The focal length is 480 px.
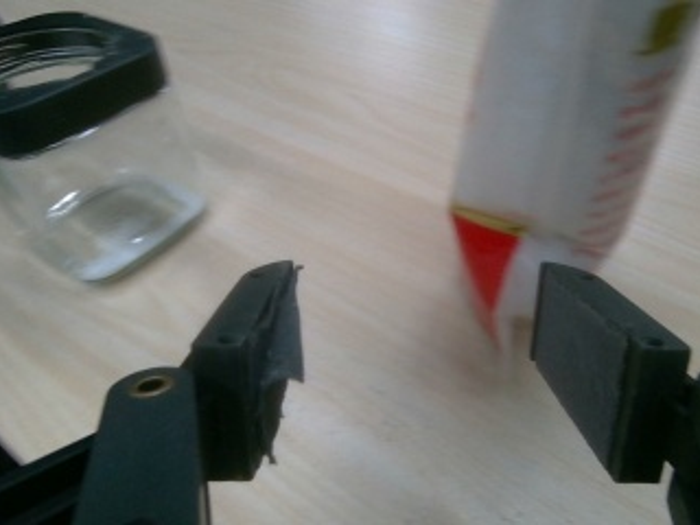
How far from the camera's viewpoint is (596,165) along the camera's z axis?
0.114 metres

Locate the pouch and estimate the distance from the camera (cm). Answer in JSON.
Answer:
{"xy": [574, 143], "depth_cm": 11.2}

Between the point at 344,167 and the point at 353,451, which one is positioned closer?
the point at 353,451

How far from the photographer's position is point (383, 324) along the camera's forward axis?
0.196 meters

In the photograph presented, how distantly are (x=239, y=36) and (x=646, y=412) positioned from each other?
1.377 ft

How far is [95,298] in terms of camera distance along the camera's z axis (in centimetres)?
21.3

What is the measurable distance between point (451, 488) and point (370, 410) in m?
0.038

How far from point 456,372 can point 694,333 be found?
10.0cm

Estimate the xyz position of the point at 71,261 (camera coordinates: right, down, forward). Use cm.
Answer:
(-12.4, -0.1, 21.7)

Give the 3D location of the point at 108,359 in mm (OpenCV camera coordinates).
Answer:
(-95, 38, 191)

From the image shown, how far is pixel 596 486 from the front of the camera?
0.149 meters

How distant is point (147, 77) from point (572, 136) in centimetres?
14.9

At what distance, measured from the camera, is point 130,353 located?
7.58 inches

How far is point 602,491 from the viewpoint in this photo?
0.486 feet

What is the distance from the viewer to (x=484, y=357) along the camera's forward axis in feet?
0.600

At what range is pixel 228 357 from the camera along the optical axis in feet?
0.226

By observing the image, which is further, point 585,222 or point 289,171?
point 289,171

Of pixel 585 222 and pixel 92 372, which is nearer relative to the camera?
pixel 585 222
